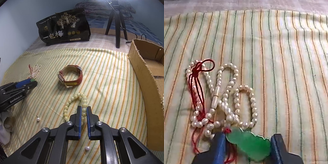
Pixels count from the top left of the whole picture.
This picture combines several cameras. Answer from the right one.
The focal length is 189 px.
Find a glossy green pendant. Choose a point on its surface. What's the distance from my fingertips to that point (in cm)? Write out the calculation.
Where the fingertips would meet: pixel (245, 140), depth ≈ 13.1 cm
Glossy green pendant: pixel (250, 144), depth ≈ 11.7 cm
Forward = object depth - fingertip depth = 11.7 - 13.1 = -1.4 cm
Right of the fingertips ≈ 0.3 cm
Down from the fingertips ≈ -0.1 cm
Straight-line distance = √(forward² + right² + down²) = √((-1.4)² + 0.3² + (-0.1)²) = 1.4 cm
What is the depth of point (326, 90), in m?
0.152
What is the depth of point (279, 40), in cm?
18.4
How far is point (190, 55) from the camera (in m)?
0.165
